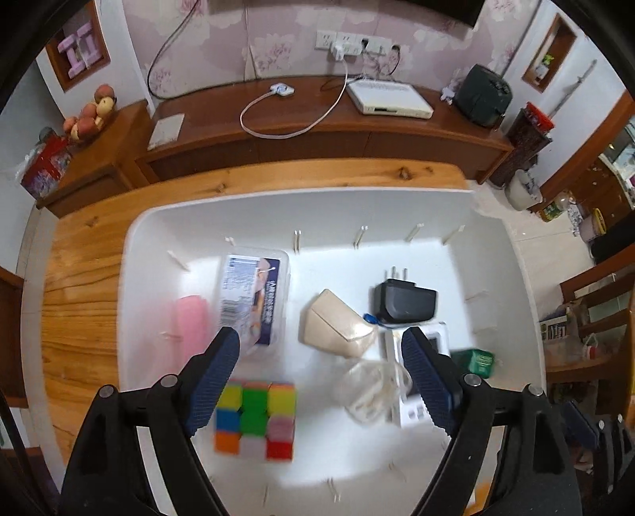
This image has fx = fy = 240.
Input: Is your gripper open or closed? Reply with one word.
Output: Open
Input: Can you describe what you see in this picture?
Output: A gripper is above a white bin on a wooden table, with a colourful puzzle cube, a black plug adapter and other small items in the bin, and a room with wooden furniture behind it.
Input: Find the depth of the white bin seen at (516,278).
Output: Roughly 163 millimeters
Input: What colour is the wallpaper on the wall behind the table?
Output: Pale pinkish-purple
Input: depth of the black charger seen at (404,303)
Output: Roughly 201 millimeters
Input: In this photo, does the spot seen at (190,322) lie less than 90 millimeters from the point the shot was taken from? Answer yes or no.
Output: No
